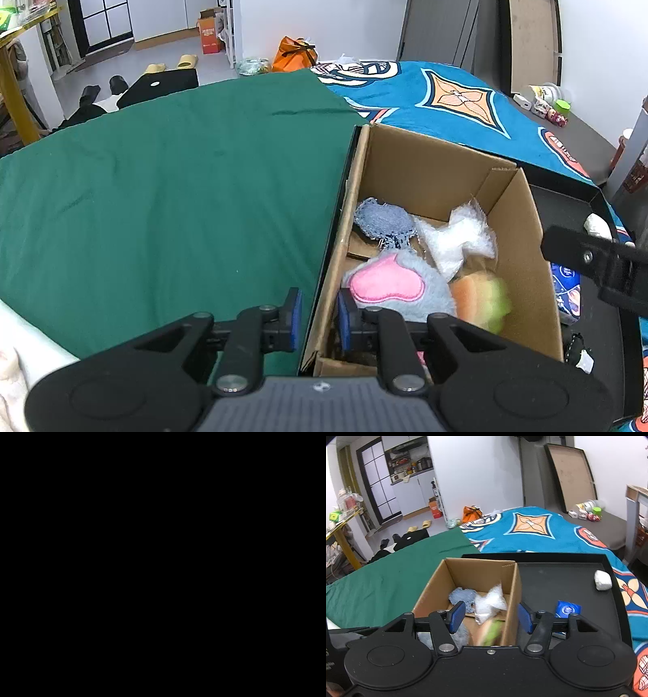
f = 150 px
Depth reading at the blue packet at (x=567, y=609)? -> 237 mm.
Please compare the cardboard box at (x=434, y=584) and the board at (x=571, y=476) and say which is nearer to the camera. -> The cardboard box.
Quick one: depth of the patterned blue blanket at (x=527, y=532)? -> 488 mm.
what's the gap in depth from the black tray at (x=557, y=577) to the spot at (x=524, y=497) -> 1207 mm.
How much more remote from the camera is the spot at (x=472, y=481) than the spot at (x=492, y=525)? -> 712 mm.
